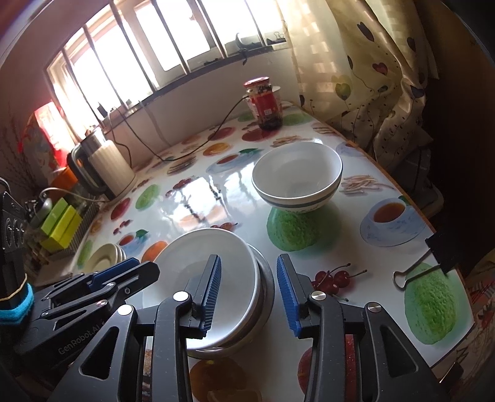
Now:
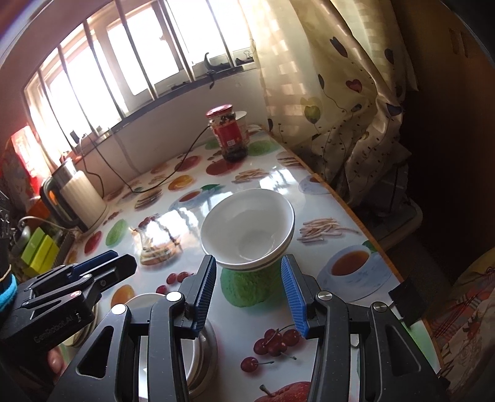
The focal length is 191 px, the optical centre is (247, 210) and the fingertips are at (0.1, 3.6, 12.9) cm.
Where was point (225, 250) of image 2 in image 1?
[273, 192]
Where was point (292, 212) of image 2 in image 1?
[339, 160]
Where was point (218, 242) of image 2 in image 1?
[268, 187]
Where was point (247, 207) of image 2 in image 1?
[294, 158]
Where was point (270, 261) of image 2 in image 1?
[321, 199]
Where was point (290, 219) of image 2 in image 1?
[337, 166]
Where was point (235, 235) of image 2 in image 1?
[282, 182]
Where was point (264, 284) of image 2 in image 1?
[312, 228]
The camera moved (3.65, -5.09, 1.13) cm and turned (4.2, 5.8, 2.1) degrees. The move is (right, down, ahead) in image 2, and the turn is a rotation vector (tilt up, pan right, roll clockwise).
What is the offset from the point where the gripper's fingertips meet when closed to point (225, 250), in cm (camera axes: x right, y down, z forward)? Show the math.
Same point in image 1: (273, 192)
Lens distortion: small
Corrected for the turn = (273, 192) rotated by (-4.2, -5.8, -2.1) degrees = (253, 206)
Shift in y = 206 - 250 = -44 px
Pixels from centre = 206 - 210 = -4 px
Depth = (focal length * move down - pixels from centre * move ahead) / shift = (191 * (-5.09) - (-4) * 1.13) / (-44) = (-972.19 - (-4.52)) / (-44) = -967.67 / (-44) = 22.0 cm
Right of the camera ≈ -2.6 cm
Down from the camera ≈ 4.8 cm
From the fingertips = (right, down, depth) - fingertips = (-2.6, 4.8, 22.0) - (0.1, 3.6, 12.9) = (-2.7, 1.2, 9.1) cm
Between the fingers? no
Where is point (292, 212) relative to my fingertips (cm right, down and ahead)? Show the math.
Same point in image 1: (339, 160)
Lens distortion: too large to triangulate
Depth ≈ 20.0 cm
Right of the camera = (x - centre x) * depth / focal length = (292 - 247) * 20.0 / 191 = 4.7 cm
Down from the camera = (y - centre y) * depth / focal length = (212 - 210) * 20.0 / 191 = 0.2 cm
From the fingertips = (right, down, depth) - fingertips = (4.7, 0.2, 20.0) - (0.1, 3.6, 12.9) = (4.6, -3.4, 7.1) cm
Between the fingers? no
